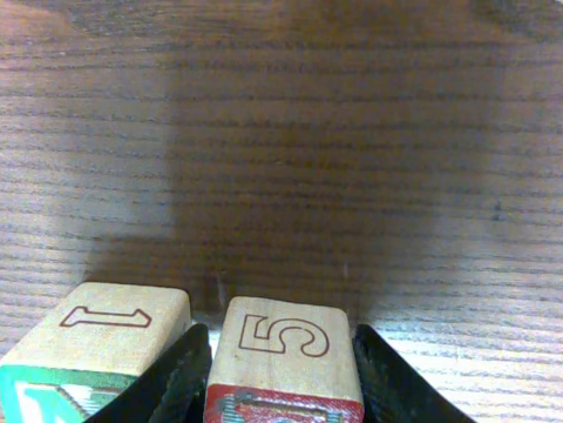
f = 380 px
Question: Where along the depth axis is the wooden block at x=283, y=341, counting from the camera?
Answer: approx. 8.3 centimetres

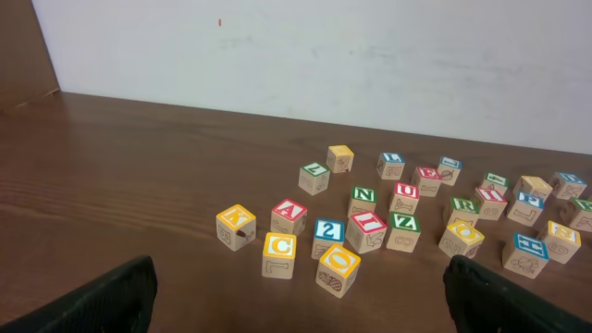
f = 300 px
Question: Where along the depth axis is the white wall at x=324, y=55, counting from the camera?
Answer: approx. 55.4 centimetres

